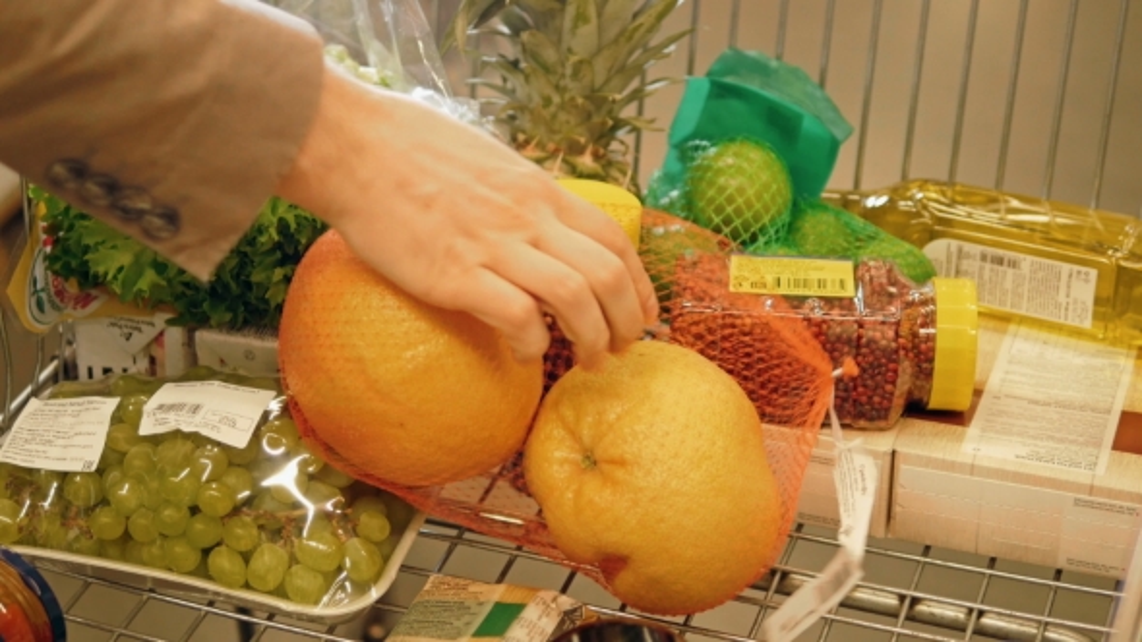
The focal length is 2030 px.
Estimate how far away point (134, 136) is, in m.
0.787
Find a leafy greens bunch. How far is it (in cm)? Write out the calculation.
Position in the image: (175, 287)
Edge pixels: (47, 256), (291, 275)
Apparent size = √((291 - 47)² + (275 - 256)²) = 245 px
Actual size ≈ 12.5 cm
Depth = focal length × actual size / apparent size = 2030 × 12.5 / 245 = 103.6 cm
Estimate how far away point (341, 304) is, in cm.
89.1
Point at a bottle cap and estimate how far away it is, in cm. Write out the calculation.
Position in the image: (955, 345)
Edge pixels: (951, 408), (957, 279)
Apparent size = √((957 - 951)² + (408 - 279)²) = 129 px
Actual size ≈ 6.5 cm
Depth = focal length × actual size / apparent size = 2030 × 6.5 / 129 = 102.3 cm
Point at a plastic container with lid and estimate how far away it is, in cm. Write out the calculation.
Position in the image: (848, 329)
Edge pixels: (674, 310), (972, 356)
Apparent size = √((972 - 674)² + (356 - 310)²) = 302 px
Actual size ≈ 15.0 cm
Depth = focal length × actual size / apparent size = 2030 × 15.0 / 302 = 100.8 cm
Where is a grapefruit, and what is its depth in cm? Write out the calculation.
Position in the image: (657, 478)
Edge pixels: (581, 368), (734, 594)
Apparent size = √((734 - 581)² + (594 - 368)²) = 273 px
Actual size ≈ 12.0 cm
Depth = focal length × actual size / apparent size = 2030 × 12.0 / 273 = 89.2 cm
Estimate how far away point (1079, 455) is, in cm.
99.9
